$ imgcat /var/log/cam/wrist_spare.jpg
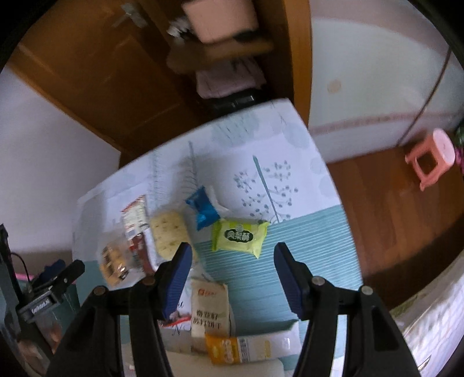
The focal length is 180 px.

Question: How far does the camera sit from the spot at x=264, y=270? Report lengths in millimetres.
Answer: 217mm.

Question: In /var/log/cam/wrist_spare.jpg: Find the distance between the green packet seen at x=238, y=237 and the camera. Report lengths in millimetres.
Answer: 223mm.

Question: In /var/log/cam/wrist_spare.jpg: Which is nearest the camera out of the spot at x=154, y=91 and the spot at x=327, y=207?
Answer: The spot at x=327, y=207.

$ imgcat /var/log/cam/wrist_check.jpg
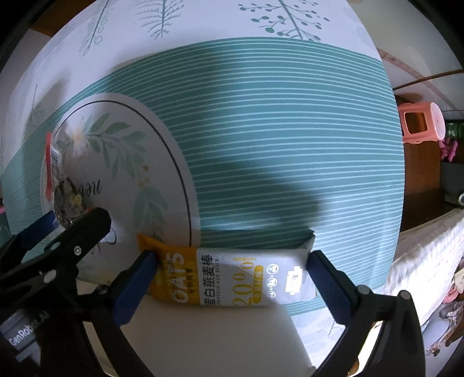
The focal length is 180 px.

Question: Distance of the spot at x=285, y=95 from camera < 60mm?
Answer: No.

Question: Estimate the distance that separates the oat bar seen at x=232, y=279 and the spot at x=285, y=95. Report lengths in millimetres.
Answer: 122mm.

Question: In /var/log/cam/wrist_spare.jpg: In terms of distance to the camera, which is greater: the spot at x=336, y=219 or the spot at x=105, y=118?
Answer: The spot at x=105, y=118.

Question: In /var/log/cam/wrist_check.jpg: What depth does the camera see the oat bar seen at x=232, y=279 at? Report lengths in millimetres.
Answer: 104mm.

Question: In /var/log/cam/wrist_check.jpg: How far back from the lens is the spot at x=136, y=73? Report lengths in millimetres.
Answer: 91mm.

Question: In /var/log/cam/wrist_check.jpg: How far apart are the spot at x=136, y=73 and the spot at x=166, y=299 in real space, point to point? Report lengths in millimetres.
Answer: 166mm.

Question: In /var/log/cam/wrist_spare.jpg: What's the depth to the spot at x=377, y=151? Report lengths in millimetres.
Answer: 801mm.

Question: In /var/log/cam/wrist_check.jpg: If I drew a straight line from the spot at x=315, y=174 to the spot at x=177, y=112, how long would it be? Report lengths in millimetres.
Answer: 98mm.

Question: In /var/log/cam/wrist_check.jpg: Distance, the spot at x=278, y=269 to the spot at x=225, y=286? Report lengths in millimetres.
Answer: 36mm.

